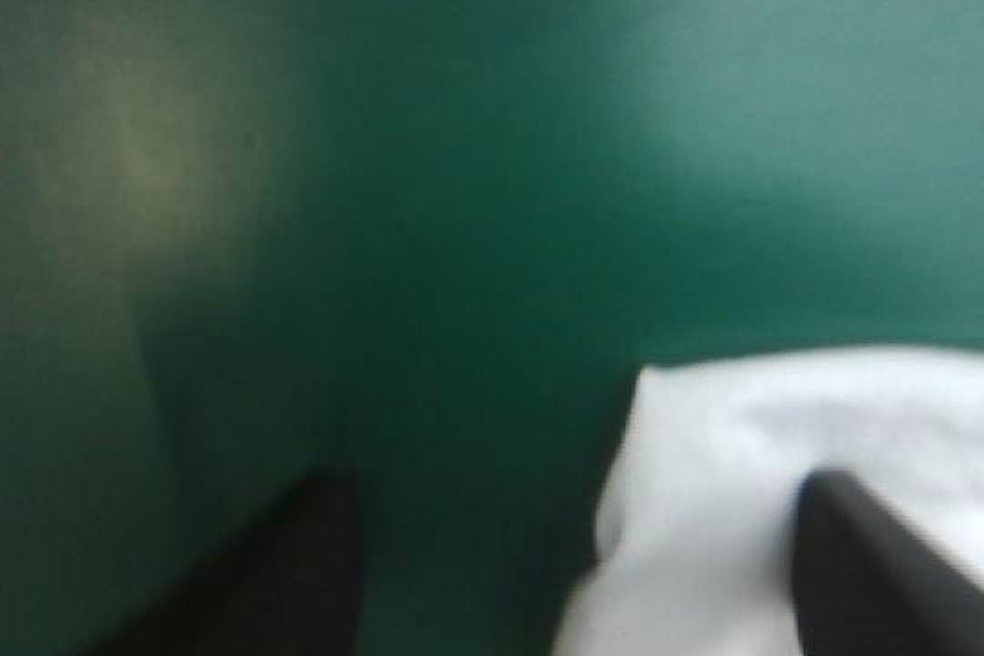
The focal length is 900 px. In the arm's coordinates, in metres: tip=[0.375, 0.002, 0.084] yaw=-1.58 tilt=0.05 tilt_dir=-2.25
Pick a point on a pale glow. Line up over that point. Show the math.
Pale glow: pixel (137, 131)
Spot straight below the gripper: (583, 504)
Offset right in the picture ≈ -0.051 m
Offset up in the picture ≈ 0.055 m
Picture right, in the arm's axes = (cos(yaw), sin(yaw)) = (cos(-1.58), sin(-1.58)) = (-0.009, -1.000)
Picture up, in the arm's axes = (-sin(yaw), cos(yaw)) = (1.000, -0.009)
Move = offset right × picture right + offset up × picture up = -0.051 × (-0.009, -1.000) + 0.055 × (1.000, -0.009) = (0.055, 0.051) m
Goal = tip + move = (0.375, 0.002) + (0.055, 0.051) = (0.430, 0.053) m
Distance to move = √(0.055² + 0.051²) = 0.075 m
Lined up to begin with (within 0.02 m)? 0.075 ≥ 0.02, so no
